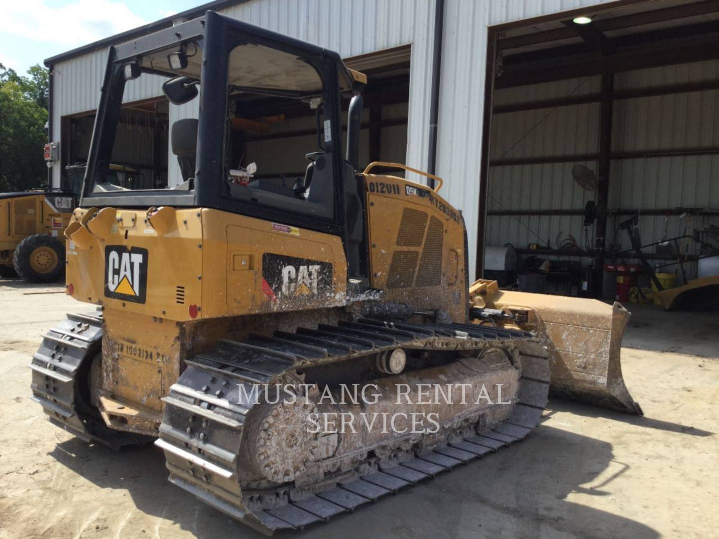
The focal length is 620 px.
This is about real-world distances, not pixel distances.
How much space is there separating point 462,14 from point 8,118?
93.2 feet

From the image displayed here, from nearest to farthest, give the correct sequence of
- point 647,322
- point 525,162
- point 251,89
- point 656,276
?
point 251,89 < point 647,322 < point 656,276 < point 525,162

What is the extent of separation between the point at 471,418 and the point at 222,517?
2.18 m

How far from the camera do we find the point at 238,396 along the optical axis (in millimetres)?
3127

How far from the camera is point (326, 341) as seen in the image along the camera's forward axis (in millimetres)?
3689

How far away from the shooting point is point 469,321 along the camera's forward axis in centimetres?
628

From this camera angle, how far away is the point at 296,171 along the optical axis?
2359cm

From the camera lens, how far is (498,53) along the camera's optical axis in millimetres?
10531

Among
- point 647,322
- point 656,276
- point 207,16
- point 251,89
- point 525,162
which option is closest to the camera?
point 207,16

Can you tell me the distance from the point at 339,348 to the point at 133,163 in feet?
64.3

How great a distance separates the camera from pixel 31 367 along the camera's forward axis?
4.68 m

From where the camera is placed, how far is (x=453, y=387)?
4.72 m

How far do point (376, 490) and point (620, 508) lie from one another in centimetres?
156

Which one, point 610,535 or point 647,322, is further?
point 647,322

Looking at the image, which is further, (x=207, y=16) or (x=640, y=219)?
(x=640, y=219)

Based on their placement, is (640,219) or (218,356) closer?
(218,356)

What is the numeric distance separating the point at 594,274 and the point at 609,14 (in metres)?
6.59

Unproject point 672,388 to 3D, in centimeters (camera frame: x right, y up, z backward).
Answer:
(353, -134, -704)

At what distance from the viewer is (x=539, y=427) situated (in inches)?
220

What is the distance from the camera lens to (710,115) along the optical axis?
1506cm

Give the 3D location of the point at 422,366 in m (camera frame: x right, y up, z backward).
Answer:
(0.49, -0.76, -4.86)

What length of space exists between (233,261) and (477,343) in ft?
7.29

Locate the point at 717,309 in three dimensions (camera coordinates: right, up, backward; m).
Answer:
(8.06, -0.90, -14.01)
